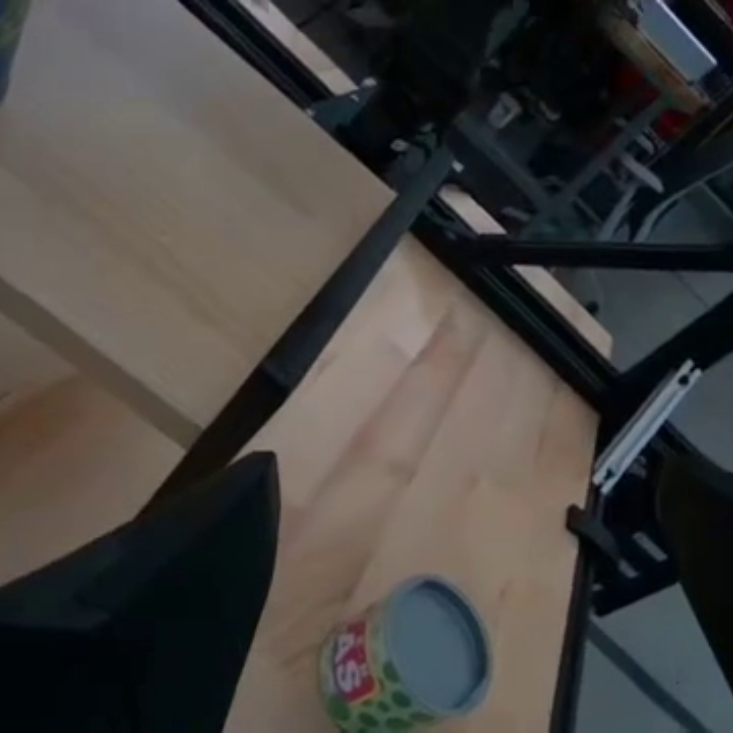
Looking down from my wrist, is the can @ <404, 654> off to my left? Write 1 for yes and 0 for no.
1

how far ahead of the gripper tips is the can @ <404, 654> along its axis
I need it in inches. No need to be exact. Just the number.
6

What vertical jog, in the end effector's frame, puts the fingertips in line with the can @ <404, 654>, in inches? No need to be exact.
7 down

